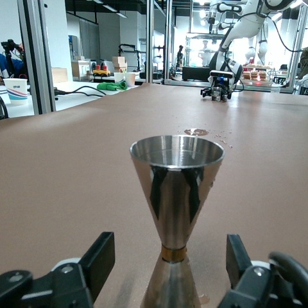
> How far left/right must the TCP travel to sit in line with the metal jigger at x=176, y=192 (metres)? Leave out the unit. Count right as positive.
+0.007
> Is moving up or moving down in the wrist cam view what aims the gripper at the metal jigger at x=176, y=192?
up
